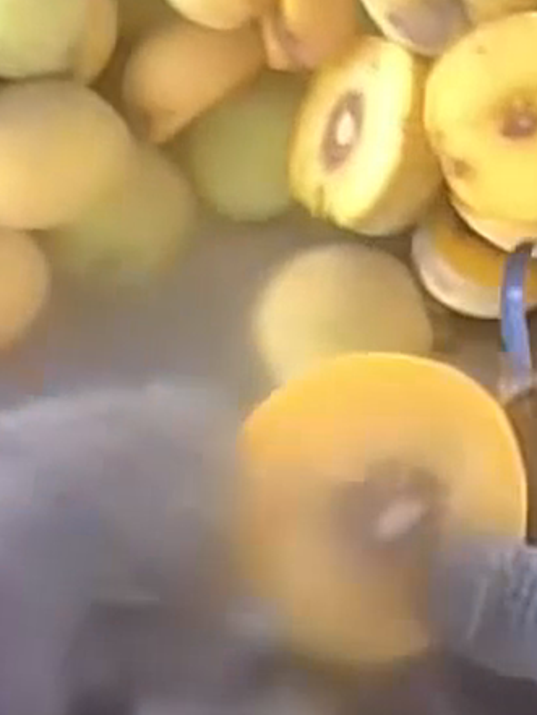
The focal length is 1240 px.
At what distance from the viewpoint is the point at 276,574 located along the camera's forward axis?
269mm

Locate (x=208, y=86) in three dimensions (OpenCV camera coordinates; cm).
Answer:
(-2.4, -10.6, 48.2)

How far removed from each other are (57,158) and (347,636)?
0.265 meters

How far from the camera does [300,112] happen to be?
1.594 ft

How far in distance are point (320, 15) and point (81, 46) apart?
99 millimetres

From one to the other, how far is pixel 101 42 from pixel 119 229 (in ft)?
0.246

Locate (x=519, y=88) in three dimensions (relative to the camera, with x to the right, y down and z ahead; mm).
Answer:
(82, -88, 400)

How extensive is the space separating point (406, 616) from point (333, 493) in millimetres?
31

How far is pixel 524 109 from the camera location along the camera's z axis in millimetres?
404

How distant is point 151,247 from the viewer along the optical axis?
49.6cm

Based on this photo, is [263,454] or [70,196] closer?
[263,454]

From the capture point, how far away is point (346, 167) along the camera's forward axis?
0.451m

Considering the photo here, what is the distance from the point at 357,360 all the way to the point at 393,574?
0.153 ft

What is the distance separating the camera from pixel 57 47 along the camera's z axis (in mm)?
471

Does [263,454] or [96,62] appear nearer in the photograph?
[263,454]

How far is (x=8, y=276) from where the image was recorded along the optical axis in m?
0.480

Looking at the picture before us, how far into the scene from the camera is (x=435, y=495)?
10.70 inches

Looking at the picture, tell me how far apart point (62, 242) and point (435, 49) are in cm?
16.5

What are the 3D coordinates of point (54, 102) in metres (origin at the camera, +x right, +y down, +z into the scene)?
(-0.082, -0.098, 0.475)

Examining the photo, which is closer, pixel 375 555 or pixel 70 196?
pixel 375 555

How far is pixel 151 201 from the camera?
0.493 m
